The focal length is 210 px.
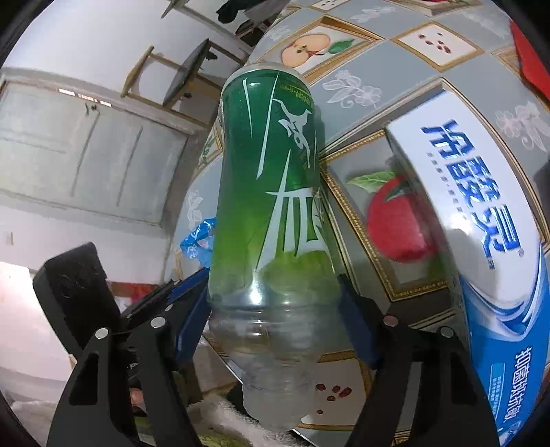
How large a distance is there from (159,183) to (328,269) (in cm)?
169.3

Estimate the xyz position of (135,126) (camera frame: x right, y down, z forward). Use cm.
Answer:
(-100.7, -74.6, 118.3)

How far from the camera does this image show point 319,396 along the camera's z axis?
10.9cm

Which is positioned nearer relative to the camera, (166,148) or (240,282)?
(240,282)

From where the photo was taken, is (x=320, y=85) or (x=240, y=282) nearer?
(x=240, y=282)

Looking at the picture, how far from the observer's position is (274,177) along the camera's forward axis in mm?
95

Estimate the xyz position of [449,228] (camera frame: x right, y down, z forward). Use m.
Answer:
(0.068, 0.000, 0.060)

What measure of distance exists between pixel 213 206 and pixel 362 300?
7.03 inches

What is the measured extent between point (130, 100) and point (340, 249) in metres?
1.37

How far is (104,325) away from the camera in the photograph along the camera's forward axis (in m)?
0.12

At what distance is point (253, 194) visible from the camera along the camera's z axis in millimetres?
94

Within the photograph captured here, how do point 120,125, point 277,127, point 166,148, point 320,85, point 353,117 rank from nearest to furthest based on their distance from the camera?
point 277,127 < point 353,117 < point 320,85 < point 120,125 < point 166,148

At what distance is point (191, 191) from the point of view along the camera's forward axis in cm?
25.9

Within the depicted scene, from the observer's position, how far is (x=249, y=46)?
80.3cm

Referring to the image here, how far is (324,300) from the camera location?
0.08m

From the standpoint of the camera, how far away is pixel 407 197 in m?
0.10

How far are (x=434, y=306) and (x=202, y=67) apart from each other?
5.043ft

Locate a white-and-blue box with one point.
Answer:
[481, 206]
